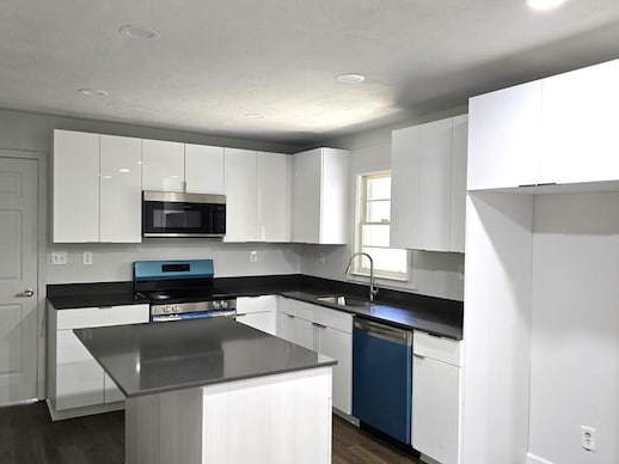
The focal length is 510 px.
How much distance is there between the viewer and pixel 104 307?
3.92 metres

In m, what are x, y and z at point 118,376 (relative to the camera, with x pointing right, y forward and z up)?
(-0.75, 2.00, -0.57)

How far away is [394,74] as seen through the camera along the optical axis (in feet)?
9.79

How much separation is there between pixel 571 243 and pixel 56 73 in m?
3.21

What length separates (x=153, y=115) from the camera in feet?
13.6

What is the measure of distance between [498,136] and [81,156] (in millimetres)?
3142

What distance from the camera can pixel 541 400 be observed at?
3.15m

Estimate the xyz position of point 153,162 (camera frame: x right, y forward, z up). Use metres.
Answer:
(-1.35, 4.38, 0.61)

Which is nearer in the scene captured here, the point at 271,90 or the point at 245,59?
the point at 245,59

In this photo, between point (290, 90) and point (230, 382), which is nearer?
point (230, 382)

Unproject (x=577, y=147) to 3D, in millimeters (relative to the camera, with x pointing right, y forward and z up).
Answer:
(1251, 2383, 393)

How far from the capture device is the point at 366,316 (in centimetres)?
359

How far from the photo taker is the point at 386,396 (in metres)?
3.43

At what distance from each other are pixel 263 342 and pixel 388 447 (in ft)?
4.60

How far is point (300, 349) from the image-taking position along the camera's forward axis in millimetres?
2522

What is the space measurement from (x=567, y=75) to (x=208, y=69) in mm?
1879

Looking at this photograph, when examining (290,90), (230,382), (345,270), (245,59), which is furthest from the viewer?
(345,270)

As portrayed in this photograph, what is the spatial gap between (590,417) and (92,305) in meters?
3.43

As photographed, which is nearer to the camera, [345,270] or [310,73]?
[310,73]

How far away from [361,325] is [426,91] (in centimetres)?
167

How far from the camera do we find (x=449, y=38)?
7.93 feet

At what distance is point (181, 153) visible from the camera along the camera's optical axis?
4.51m

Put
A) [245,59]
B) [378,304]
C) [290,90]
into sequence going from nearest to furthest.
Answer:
[245,59]
[290,90]
[378,304]
